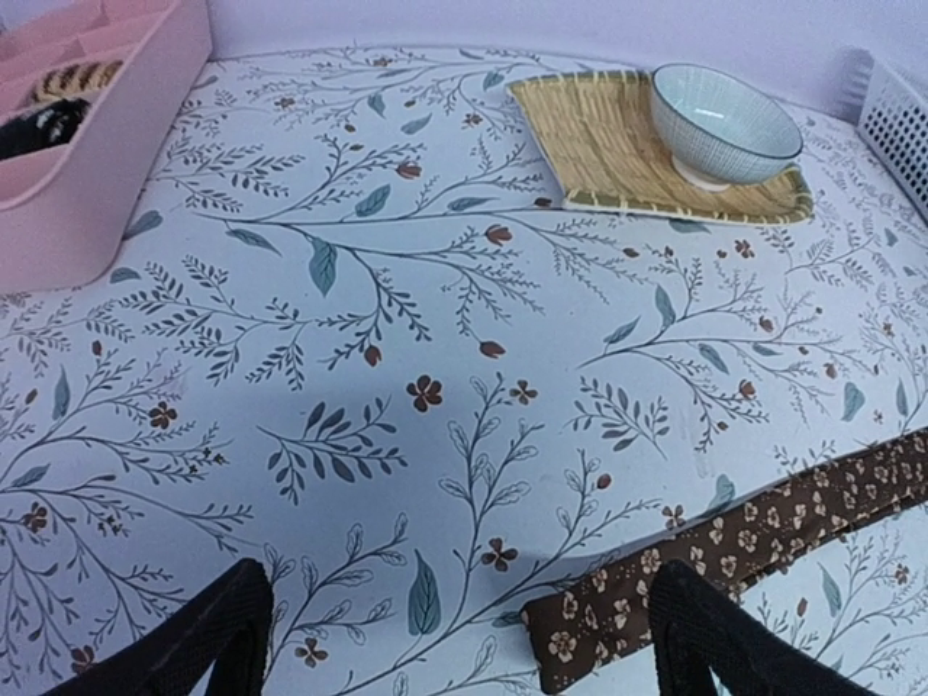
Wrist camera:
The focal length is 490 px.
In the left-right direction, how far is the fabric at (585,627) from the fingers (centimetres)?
Lining my fingers up with the fabric at (585,627) takes a sideways move of 4.6 centimetres to the right.
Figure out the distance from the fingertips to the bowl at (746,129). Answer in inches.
The distance from the fingertips to the bowl at (746,129) is 14.2 inches.
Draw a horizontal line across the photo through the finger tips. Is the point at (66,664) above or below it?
The point at (66,664) appears below the finger tips in the photo.
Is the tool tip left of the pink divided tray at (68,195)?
nope
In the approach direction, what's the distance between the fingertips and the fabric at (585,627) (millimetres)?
Measured along the approach axis, the fingertips are short of the fabric at (585,627) by 34 millimetres.
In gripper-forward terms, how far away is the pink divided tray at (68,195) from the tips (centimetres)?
The gripper's remaining advance to be level with the pink divided tray at (68,195) is 13.8 centimetres.
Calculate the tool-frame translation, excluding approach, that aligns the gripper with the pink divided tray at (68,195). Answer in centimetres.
To line the gripper up with the pink divided tray at (68,195) in its own frame, it should move 19.7 centimetres to the left and 7.3 centimetres up.
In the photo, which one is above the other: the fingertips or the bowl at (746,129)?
In the photo, the bowl at (746,129) is above the fingertips.
